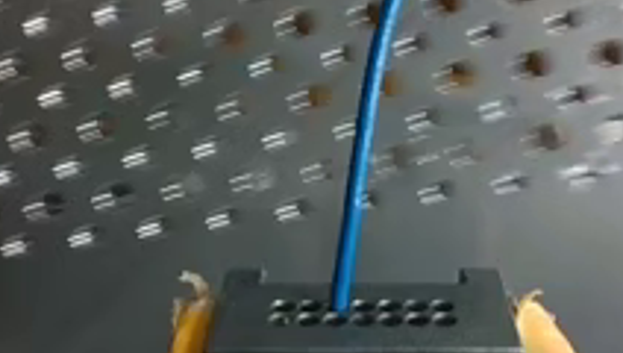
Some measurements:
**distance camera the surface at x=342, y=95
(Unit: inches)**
9.5 in.

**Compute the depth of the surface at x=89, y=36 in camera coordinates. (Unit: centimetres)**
24.8 cm.

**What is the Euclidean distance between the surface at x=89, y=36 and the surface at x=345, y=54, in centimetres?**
7.1 cm.

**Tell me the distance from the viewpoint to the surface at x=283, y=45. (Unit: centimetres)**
24.2 cm.

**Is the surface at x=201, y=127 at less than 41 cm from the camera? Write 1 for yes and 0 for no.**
1

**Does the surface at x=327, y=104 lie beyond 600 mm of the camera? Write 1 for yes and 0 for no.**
0

